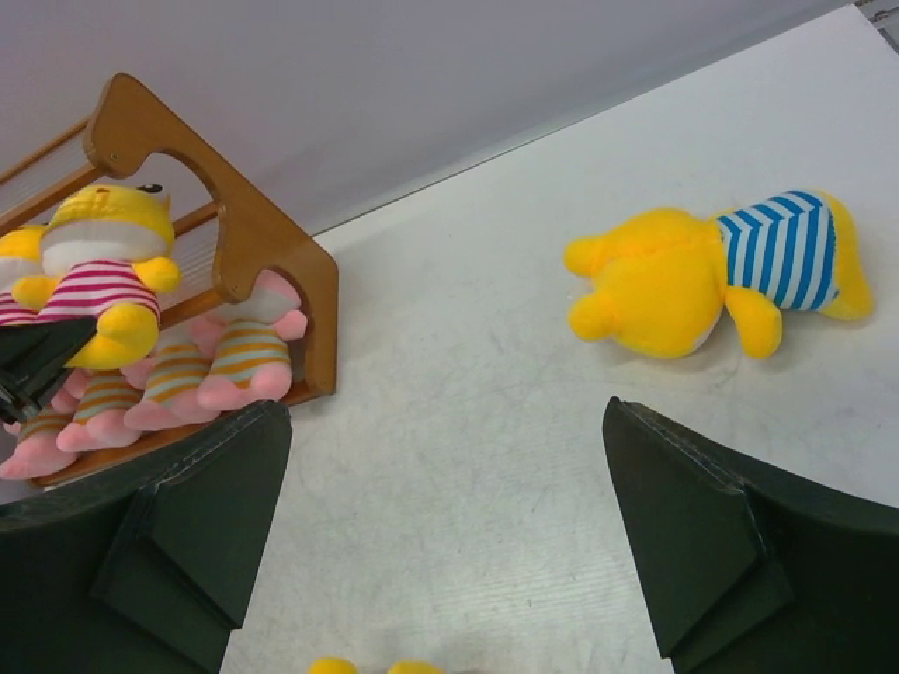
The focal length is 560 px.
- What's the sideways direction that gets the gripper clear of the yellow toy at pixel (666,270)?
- left
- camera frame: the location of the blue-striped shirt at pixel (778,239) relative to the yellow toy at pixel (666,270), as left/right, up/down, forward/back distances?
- right 2.5 inches, up 0.7 inches, back 1.3 inches
